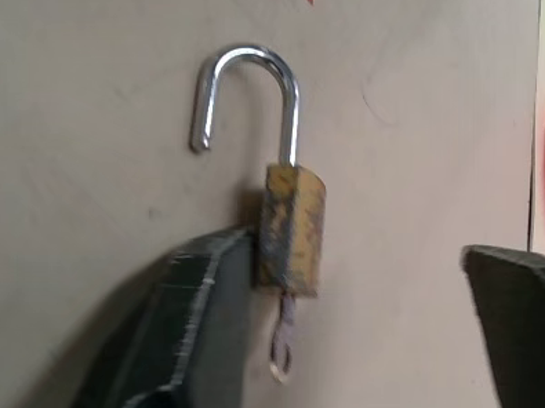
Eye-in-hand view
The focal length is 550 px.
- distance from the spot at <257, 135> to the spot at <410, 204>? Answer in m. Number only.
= 0.071
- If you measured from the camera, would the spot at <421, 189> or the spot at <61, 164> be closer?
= spot at <61, 164>
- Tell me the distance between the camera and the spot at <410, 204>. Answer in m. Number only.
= 0.165
